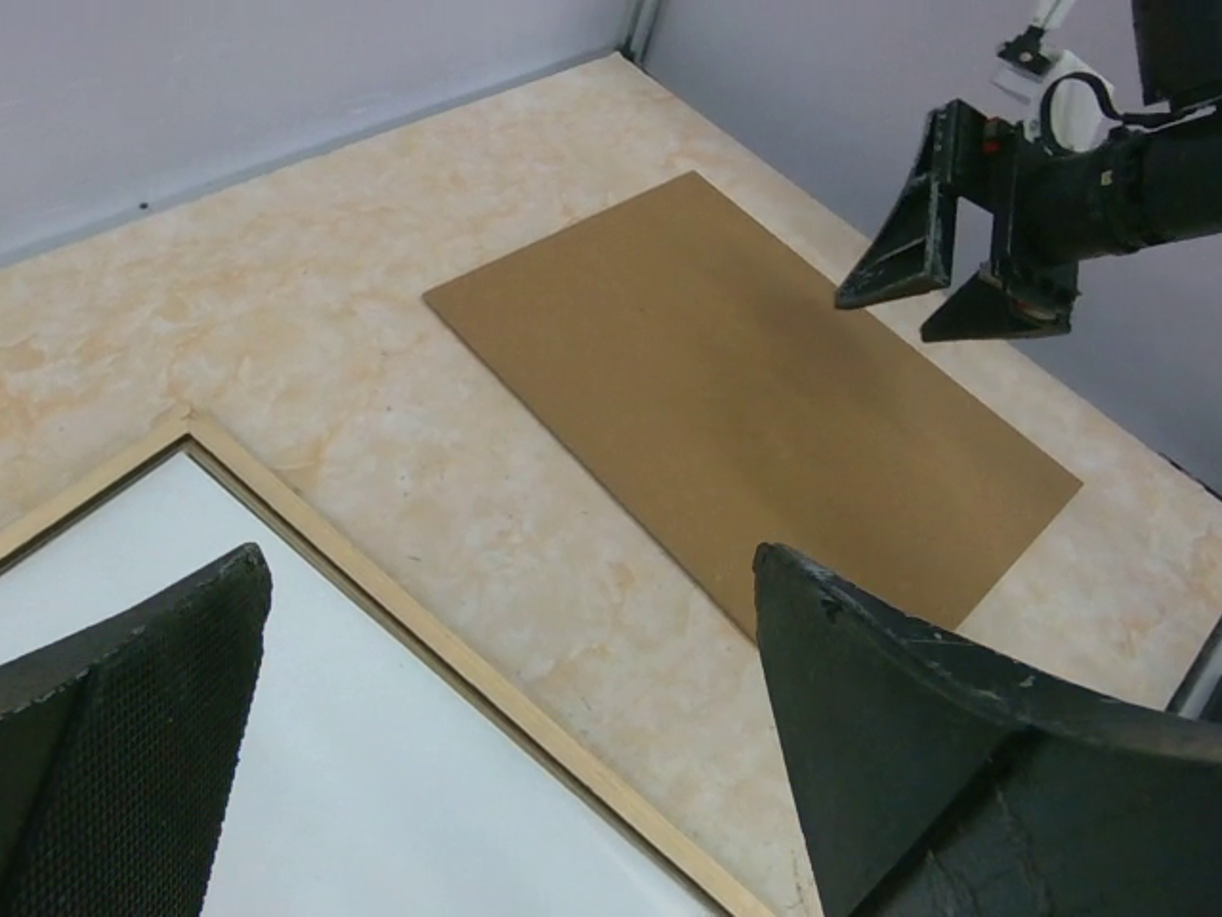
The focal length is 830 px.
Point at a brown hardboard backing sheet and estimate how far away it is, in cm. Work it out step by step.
Position in the image: (758, 419)
Edge pixels: (527, 246), (975, 606)
Span in the image = √((975 − 527)² + (606 − 246)²) = 575 px
Actual span ≈ 40.9 cm
Distance from the camera = focal length × actual span / span in the image = 830 × 40.9 / 575 = 59.0 cm
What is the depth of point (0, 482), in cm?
46.9
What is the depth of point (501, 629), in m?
0.469
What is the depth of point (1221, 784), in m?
0.051
